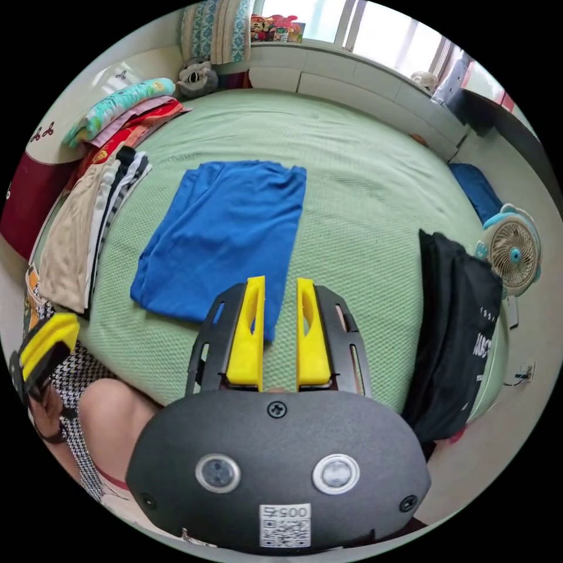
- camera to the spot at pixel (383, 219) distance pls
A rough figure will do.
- ~26 cm.
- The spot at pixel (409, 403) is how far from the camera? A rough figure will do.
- ~16 cm.
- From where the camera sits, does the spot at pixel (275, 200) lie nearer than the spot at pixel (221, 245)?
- No.
